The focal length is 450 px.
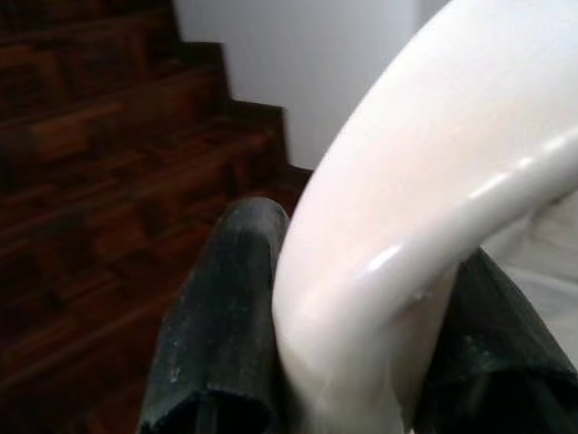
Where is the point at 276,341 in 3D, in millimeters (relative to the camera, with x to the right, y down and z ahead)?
(-2, 18, 63)

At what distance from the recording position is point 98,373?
2.653 ft

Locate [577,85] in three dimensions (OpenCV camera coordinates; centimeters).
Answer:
(4.0, -1.8, 6.4)

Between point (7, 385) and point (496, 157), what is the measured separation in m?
0.922

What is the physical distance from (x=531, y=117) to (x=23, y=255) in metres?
0.963

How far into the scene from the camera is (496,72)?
0.239ft

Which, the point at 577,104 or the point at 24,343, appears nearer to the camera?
the point at 577,104

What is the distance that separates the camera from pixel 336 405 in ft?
0.203

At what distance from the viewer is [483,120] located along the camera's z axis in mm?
71

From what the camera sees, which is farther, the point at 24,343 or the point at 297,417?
the point at 24,343

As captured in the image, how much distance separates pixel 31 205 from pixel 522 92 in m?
1.032

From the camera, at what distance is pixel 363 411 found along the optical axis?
2.45 inches

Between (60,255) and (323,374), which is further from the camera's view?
(60,255)

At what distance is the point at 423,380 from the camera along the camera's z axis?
66 millimetres

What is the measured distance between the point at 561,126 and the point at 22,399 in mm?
937

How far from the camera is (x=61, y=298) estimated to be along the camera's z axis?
0.849 metres

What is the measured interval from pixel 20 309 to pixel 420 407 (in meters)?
0.942

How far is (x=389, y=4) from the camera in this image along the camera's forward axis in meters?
0.795

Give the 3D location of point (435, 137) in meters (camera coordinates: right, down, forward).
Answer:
(0.025, -0.013, 0.076)

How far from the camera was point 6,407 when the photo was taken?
76.8cm
